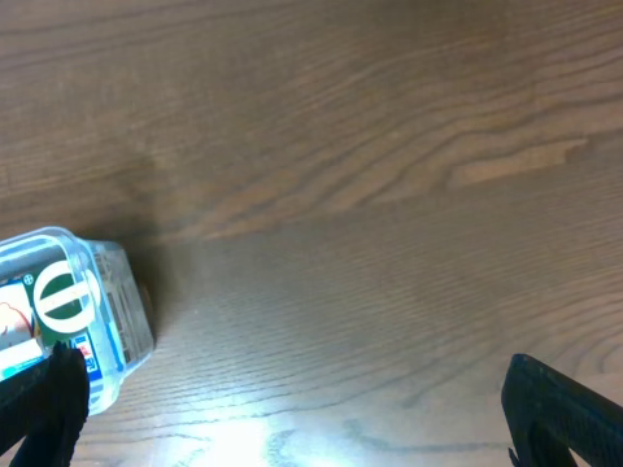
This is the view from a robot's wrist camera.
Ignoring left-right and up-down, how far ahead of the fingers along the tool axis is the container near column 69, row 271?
That'd be 200 millimeters.
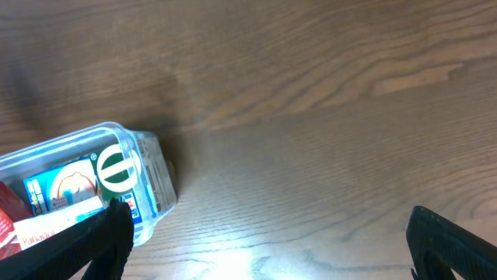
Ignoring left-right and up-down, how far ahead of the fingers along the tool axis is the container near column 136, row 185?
That'd be 170 millimeters.
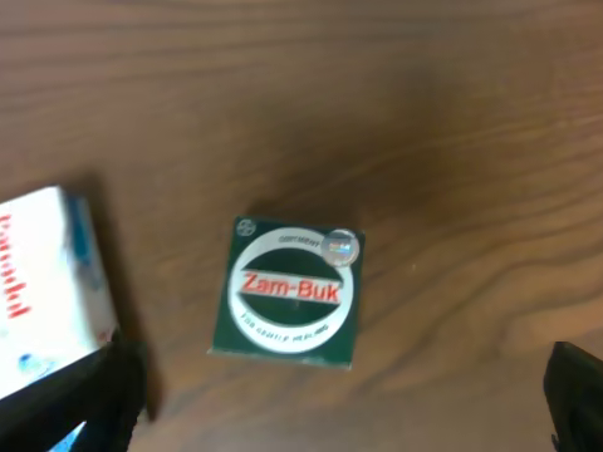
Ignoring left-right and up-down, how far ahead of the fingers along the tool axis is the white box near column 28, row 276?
That'd be 75 millimeters.
